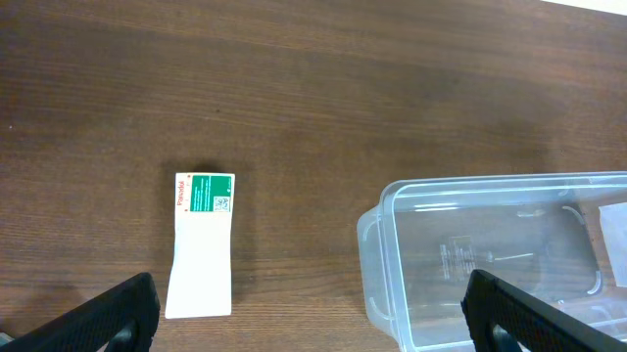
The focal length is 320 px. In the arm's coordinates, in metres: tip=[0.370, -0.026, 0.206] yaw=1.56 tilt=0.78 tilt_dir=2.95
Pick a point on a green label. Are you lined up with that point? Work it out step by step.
Green label: pixel (210, 186)
Going straight down, the gripper lands at: (270, 280)
Gap right in the image ≈ -0.059 m
Gap up in the image ≈ 0.078 m
Image right, in the arm's axes = (cos(yaw), sin(yaw)) = (cos(1.56), sin(1.56)) = (0.011, 1.000)
Image up, in the arm's axes = (-sin(yaw), cos(yaw)) = (-1.000, 0.011)
Move = gap right · image right + gap up · image up = -0.059 · (0.011, 1.000) + 0.078 · (-1.000, 0.011) = (-0.079, -0.058) m
Goal = tip + move = (0.370, -0.026) + (-0.079, -0.058) = (0.291, -0.084) m
Length of the move = √((-0.079)² + (-0.058)²) = 0.098 m
Lined up (within 0.02 m)? 0.098 ≥ 0.02, so no
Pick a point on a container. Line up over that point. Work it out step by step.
Container: pixel (507, 225)
Going straight down, the gripper lands at: (270, 280)
Gap right in the image ≈ 0.267 m
Gap up in the image ≈ 0.063 m
Image right, in the arm's axes = (cos(yaw), sin(yaw)) = (cos(1.56), sin(1.56)) = (0.011, 1.000)
Image up, in the arm's axes = (-sin(yaw), cos(yaw)) = (-1.000, 0.011)
Move = gap right · image right + gap up · image up = 0.267 · (0.011, 1.000) + 0.063 · (-1.000, 0.011) = (-0.060, 0.268) m
Goal = tip + move = (0.370, -0.026) + (-0.060, 0.268) = (0.310, 0.242) m
Length of the move = √((-0.060)² + 0.268²) = 0.275 m
Lined up to begin with (within 0.02 m)? 0.275 ≥ 0.02, so no
